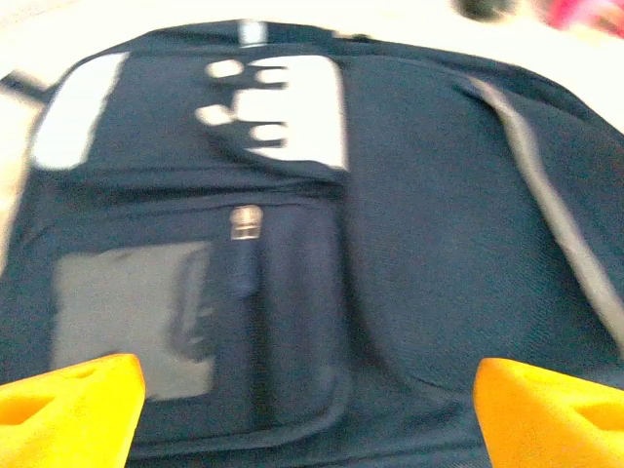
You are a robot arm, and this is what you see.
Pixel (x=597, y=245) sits 0.182 m from the camera.
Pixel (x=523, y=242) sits 0.196 m from the camera.
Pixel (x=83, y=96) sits 0.248 m from the camera.
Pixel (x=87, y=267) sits 0.205 m from the camera.
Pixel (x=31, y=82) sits 0.370 m from the camera.
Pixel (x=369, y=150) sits 0.227 m from the camera.
